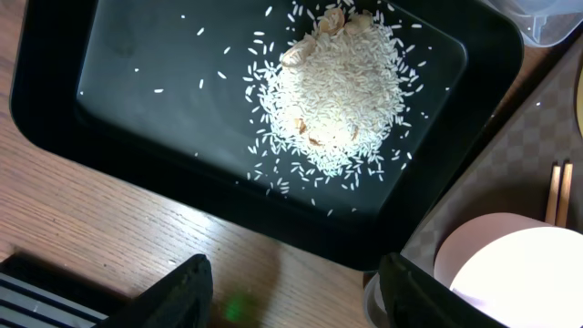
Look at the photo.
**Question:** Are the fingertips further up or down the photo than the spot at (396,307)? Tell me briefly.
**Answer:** In the photo, the fingertips appear further up.

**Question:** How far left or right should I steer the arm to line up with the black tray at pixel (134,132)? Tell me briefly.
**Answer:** Around 119 millimeters left.

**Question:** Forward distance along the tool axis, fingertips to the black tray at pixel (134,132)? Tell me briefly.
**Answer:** 138 millimeters in the pointing direction.

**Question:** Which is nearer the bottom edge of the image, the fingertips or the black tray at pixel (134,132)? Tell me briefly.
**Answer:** The fingertips are closer to the bottom edge than the black tray at pixel (134,132).

